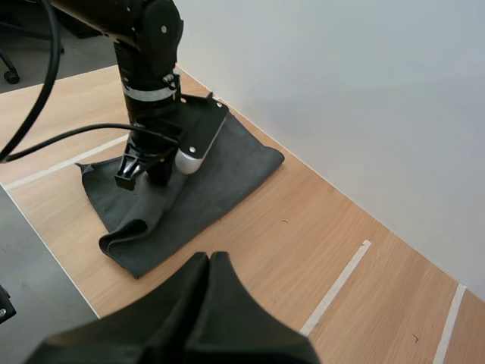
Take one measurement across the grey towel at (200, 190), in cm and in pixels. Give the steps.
Actual span ≈ 32.4 cm
Edge pixels: (104, 222), (279, 164)
Apparent span = √((279 - 104)² + (222 - 164)²) = 184 px
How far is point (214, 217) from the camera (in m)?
0.47
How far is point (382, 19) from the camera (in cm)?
38.8
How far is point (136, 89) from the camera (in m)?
0.31
